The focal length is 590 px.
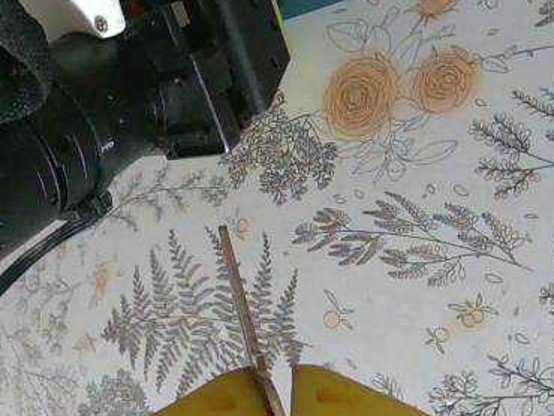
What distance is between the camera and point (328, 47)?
0.957 ft

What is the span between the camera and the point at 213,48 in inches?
8.70

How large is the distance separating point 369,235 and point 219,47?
105 mm

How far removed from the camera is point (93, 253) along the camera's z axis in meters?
0.393

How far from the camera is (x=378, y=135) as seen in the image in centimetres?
26.6

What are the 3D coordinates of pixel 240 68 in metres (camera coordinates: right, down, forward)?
(-0.015, -0.056, 0.233)

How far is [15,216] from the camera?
0.577ft

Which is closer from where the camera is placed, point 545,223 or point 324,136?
point 545,223

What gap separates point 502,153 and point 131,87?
14.5 cm

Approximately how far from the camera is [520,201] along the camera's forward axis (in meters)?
0.222

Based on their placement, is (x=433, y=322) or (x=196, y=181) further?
(x=196, y=181)

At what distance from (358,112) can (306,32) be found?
59 millimetres

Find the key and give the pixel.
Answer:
(241, 301)

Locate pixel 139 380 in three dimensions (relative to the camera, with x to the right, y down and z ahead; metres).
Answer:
(-0.080, 0.101, 0.345)

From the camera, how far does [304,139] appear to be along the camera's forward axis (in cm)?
29.3

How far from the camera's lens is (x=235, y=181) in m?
0.319

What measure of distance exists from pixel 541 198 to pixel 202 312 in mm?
183

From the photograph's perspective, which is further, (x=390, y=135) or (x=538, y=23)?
(x=390, y=135)
